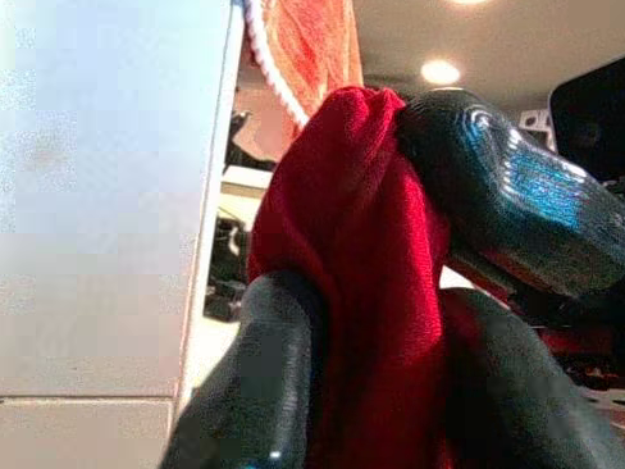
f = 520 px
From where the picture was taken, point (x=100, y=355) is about 35.2 cm away.
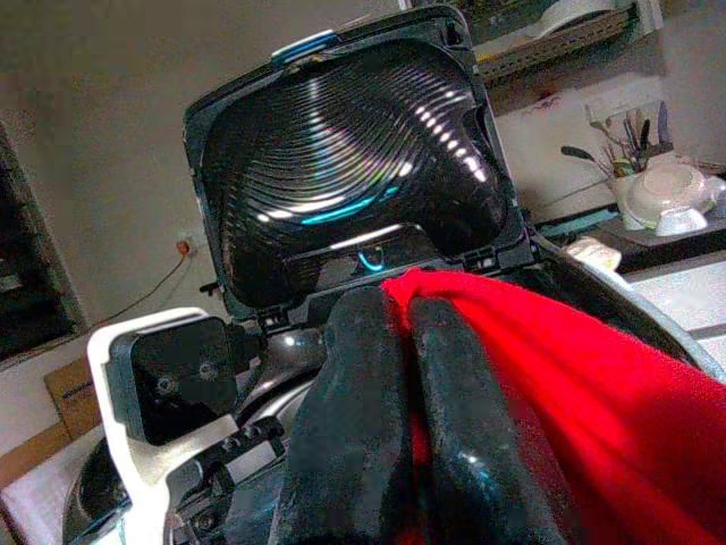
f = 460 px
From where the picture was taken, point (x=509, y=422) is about 6.1 cm away.
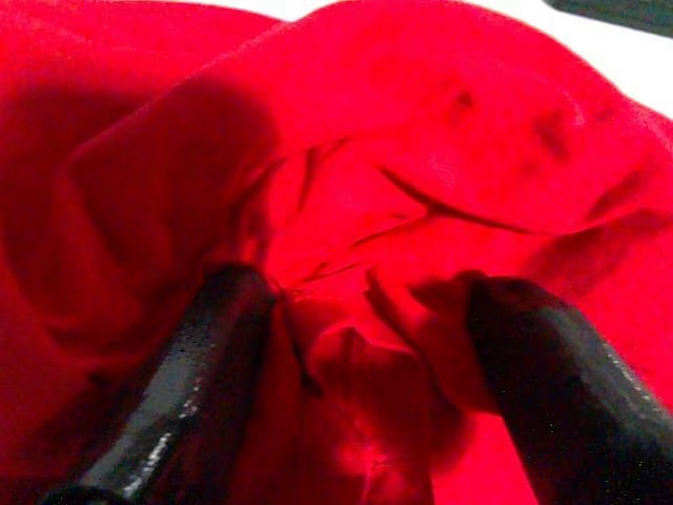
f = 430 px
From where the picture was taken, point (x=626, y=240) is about 9.6 cm away.
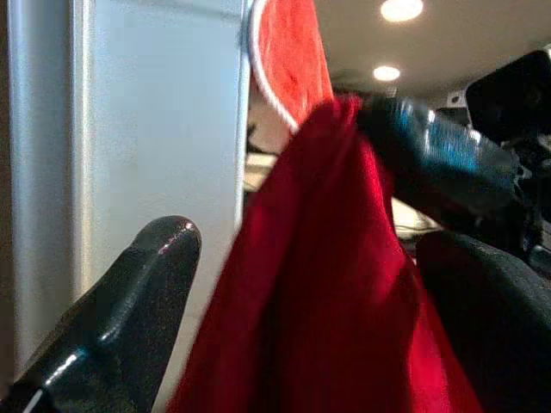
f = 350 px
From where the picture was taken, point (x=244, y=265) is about 9.2 cm away.
